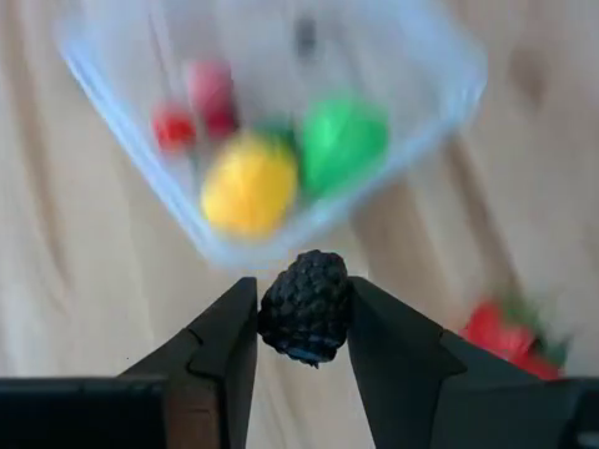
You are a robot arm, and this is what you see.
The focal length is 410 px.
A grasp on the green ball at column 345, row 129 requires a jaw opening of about 0.051 meters.
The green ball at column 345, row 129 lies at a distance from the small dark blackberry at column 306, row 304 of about 0.157 meters.
